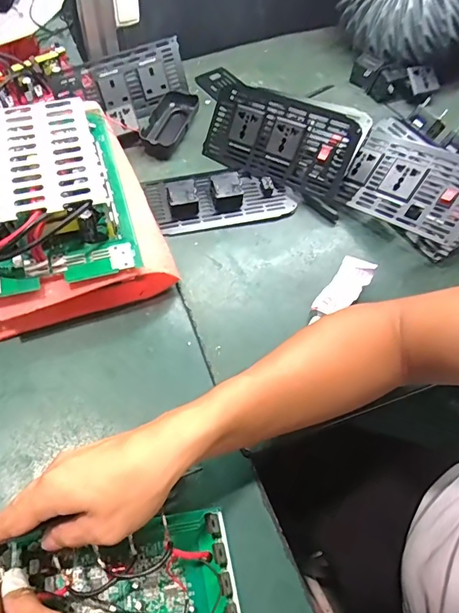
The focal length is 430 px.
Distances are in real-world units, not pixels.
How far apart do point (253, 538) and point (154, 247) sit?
0.993 feet

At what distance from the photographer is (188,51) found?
2.569ft

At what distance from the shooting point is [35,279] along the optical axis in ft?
1.329

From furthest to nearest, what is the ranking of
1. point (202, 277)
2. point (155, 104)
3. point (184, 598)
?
point (155, 104)
point (202, 277)
point (184, 598)

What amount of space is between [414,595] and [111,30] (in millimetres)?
746

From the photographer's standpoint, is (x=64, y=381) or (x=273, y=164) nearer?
(x=64, y=381)

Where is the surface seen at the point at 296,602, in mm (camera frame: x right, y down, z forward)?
(54, 246, 341)

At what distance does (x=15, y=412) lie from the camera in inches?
15.43

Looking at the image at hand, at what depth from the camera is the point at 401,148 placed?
1.781 feet

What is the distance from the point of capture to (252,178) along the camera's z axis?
1.878 ft

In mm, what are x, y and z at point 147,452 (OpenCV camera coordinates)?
(-54, 95, 261)

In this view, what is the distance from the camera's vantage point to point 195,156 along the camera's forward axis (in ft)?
1.986

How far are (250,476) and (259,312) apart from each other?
17.6 centimetres

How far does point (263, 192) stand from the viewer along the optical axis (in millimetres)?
560

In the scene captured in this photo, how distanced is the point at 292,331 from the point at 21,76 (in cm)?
53.3

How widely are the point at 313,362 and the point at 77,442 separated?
9.17 inches

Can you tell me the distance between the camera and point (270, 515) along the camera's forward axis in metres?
0.376

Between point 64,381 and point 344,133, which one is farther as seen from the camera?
point 344,133

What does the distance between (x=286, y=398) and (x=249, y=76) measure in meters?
0.551

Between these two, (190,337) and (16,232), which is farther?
(190,337)

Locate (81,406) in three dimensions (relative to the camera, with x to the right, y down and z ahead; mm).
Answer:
(-151, 102, 405)

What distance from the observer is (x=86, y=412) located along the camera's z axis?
15.85 inches

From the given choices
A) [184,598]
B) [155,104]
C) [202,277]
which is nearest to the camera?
[184,598]
